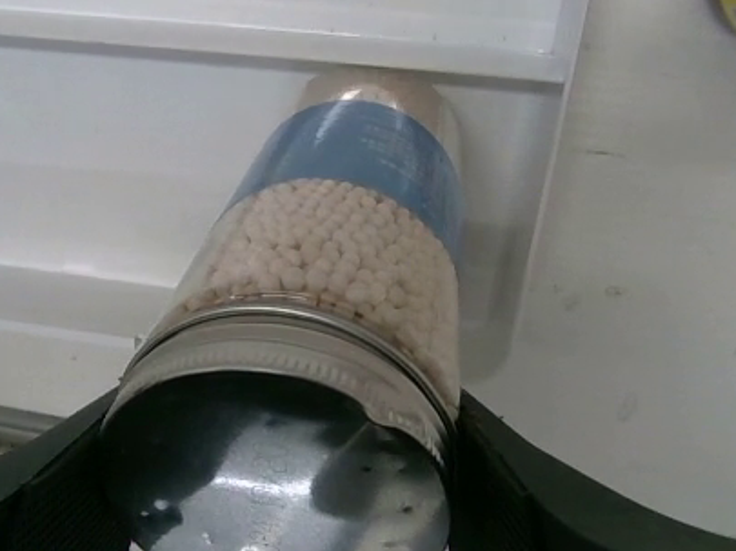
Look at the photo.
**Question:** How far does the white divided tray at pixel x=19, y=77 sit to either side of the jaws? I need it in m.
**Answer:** left by 0.105

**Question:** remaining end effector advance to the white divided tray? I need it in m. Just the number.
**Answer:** 0.146

